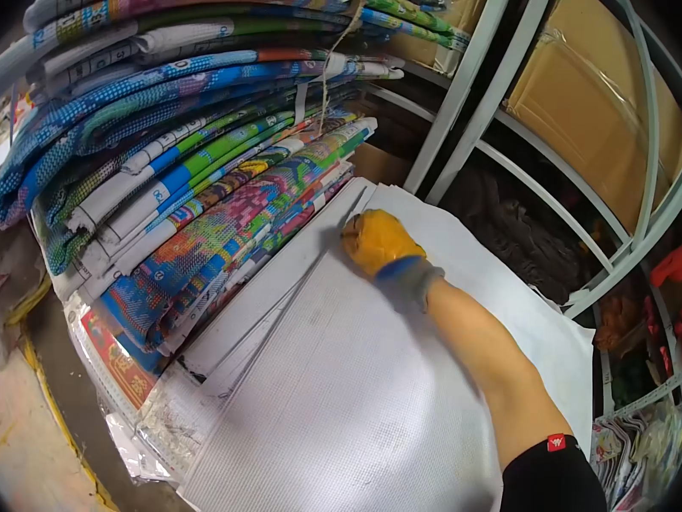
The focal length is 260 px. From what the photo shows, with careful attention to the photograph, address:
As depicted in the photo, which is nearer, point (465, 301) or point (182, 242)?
point (182, 242)

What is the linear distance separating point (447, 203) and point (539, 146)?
0.813 feet

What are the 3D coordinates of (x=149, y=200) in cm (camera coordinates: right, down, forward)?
(-16.1, -4.9, 17.6)

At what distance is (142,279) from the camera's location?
7.00 inches

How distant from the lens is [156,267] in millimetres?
187

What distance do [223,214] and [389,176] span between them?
1.301 ft

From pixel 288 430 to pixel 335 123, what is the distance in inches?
16.75

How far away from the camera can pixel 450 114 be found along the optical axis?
1.305 feet

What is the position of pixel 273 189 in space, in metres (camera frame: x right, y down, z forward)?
(-0.073, -0.073, 0.272)

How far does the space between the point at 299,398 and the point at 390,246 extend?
0.599ft

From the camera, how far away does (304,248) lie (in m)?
0.37

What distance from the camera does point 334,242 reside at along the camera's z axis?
14.96 inches

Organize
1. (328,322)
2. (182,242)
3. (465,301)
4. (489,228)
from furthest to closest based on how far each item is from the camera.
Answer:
(489,228) > (328,322) > (465,301) > (182,242)

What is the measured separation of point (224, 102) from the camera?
19.3 cm

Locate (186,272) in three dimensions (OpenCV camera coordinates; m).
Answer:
(-0.130, 0.013, 0.195)

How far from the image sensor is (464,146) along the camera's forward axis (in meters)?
0.43

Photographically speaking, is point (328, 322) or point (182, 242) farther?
point (328, 322)

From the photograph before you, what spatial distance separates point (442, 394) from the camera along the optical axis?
0.829 feet

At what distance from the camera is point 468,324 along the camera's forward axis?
0.776 feet

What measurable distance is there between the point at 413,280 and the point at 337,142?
0.735 ft

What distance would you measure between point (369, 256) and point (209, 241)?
0.17 meters

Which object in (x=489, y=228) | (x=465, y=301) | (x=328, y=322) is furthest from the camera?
(x=489, y=228)
